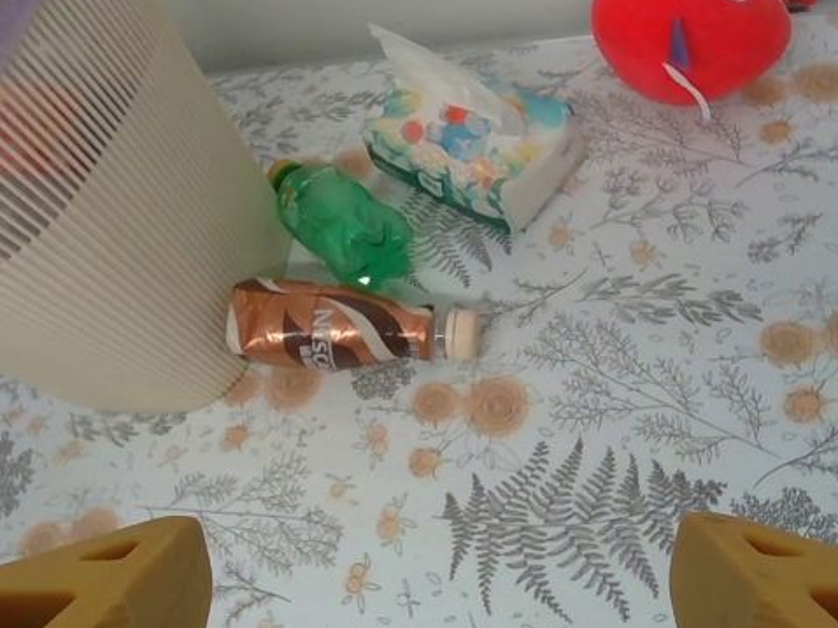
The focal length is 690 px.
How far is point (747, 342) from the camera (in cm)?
40.8
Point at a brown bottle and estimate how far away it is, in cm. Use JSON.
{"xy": [333, 323], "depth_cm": 43.3}
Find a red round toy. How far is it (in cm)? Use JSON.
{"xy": [689, 11], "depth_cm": 43.2}
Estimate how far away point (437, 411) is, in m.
0.44
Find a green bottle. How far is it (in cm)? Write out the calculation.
Position in the image: (344, 221)
Opposite edges: (313, 251), (368, 190)
Size in the image = √((368 - 313)² + (251 - 190)²) = 82 px
True size ≈ 6.0 cm
Depth = focal length · true size / size in the image = 690 · 6.0 / 82 = 50.5 cm
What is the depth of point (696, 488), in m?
0.38
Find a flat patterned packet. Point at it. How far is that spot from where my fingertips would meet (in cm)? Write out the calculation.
Where the fingertips would meet: at (440, 550), depth ≈ 9.4 cm
Flat patterned packet: at (470, 142), depth ≈ 47.1 cm
Ahead = object depth - fingertip depth = 47.1 - 9.4 = 37.7 cm
Right of the fingertips ≈ 2.3 cm
Down from the fingertips ≈ -14.0 cm
Straight-line distance = √(ahead² + right² + down²) = √(37.7² + 2.3² + (-14.0)²) = 40.3 cm
